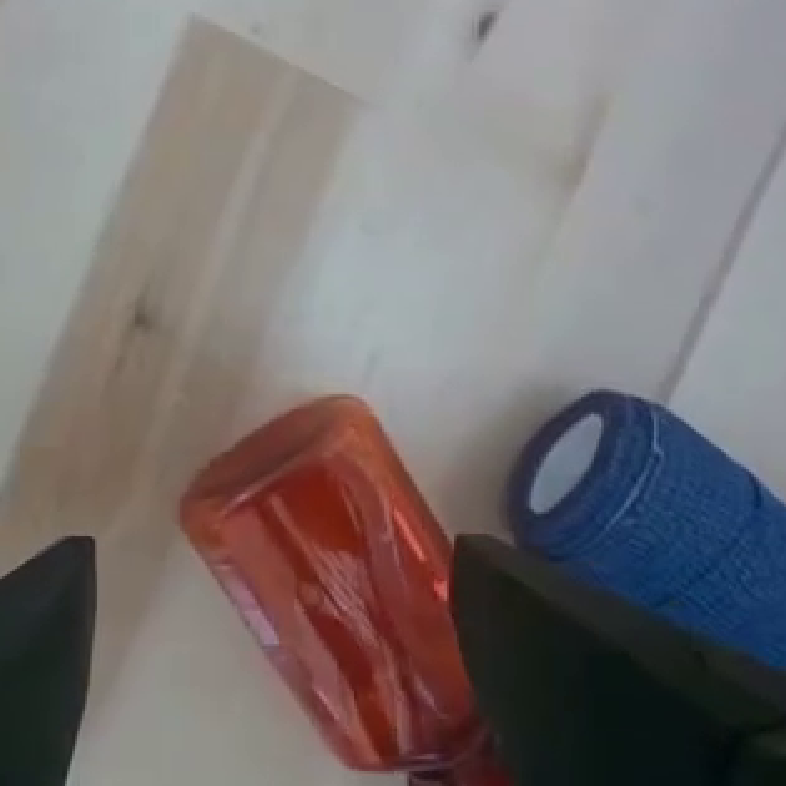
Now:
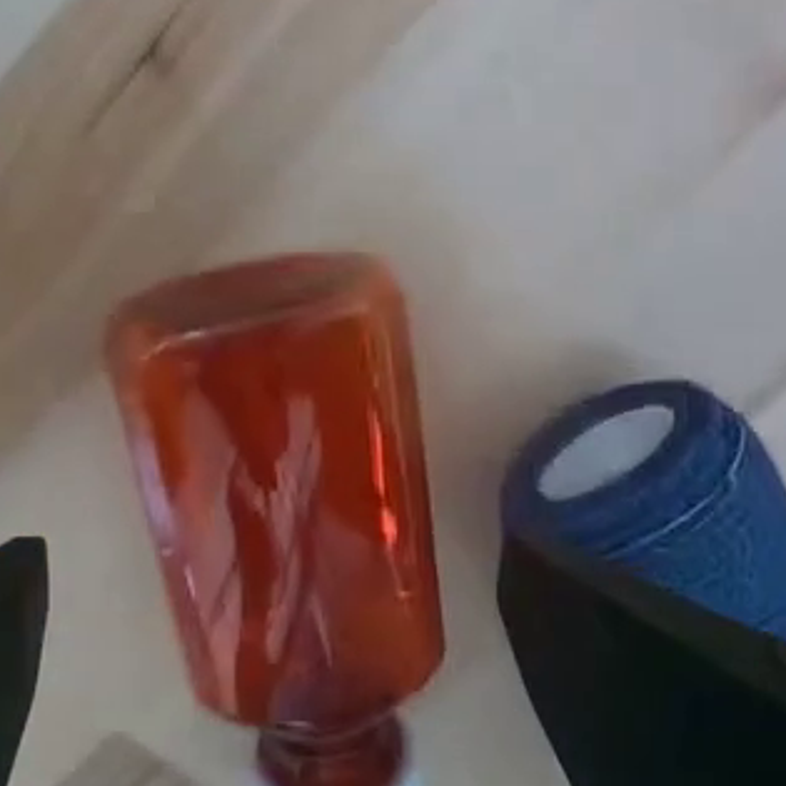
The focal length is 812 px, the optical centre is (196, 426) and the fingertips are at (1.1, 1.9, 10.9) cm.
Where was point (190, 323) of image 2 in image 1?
[236, 489]
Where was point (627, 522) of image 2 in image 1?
[599, 508]
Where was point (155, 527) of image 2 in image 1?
[263, 641]
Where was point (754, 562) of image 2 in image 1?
[703, 504]
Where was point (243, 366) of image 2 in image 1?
[280, 509]
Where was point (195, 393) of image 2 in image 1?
[254, 538]
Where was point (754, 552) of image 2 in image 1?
[700, 497]
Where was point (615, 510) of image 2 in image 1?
[587, 502]
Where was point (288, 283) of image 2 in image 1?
[290, 435]
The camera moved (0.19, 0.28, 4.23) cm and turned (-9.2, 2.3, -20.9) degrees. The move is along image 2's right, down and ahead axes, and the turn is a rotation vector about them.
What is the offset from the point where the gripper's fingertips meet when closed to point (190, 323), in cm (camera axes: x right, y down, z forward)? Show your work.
In image 1: (236, 489)
Lens distortion: small
Corrected for the turn = (236, 489) rotated by (9.2, -2.3, 20.9) degrees = (202, 365)
Parallax in y = 365 - 323 = 42 px
Pixels from centre = 365 - 426 = -61 px
Depth = (focal length · move down - pixels from centre · move ahead) / parallax = (812 · 0.28 - (-61) · 4.23) / 42 = (227.36 - (-258.03)) / 42 = 485.39 / 42 = 11.6 cm
Right of the camera = (x - centre x) · depth / focal length = (190 - 196) · 11.6 / 812 = -0.1 cm
Down from the camera = (y - centre y) · depth / focal length = (323 - 426) · 11.6 / 812 = -1.5 cm
Offset = (right, down, depth) - fingertips = (-0.1, -1.5, 11.6) - (1.1, 1.9, 10.9) = (-1.2, -3.4, 0.7) cm
Between the fingers? no
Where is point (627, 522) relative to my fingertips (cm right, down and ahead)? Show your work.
In image 1: (599, 508)
Lens distortion: small
Corrected for the turn = (599, 508) rotated by (9.2, -2.3, 20.9) degrees = (523, 508)
Parallax in x = 523 - 627 = -104 px
Pixels from centre = 523 - 196 = 327 px
Depth = (focal length · move right - pixels from centre · move ahead) / parallax = (812 · 0.19 - 327 · 4.23) / (-104) = (154.28 - 1383.21) / (-104) = -1228.93 / (-104) = 11.8 cm
Right of the camera = (x - centre x) · depth / focal length = (627 - 196) · 11.8 / 812 = 6.3 cm
Down from the camera = (y - centre y) · depth / focal length = (522 - 426) · 11.8 / 812 = 1.4 cm
Offset = (right, down, depth) - fingertips = (6.3, 1.4, 11.8) - (1.1, 1.9, 10.9) = (5.2, -0.5, 0.9) cm
Between the fingers? no
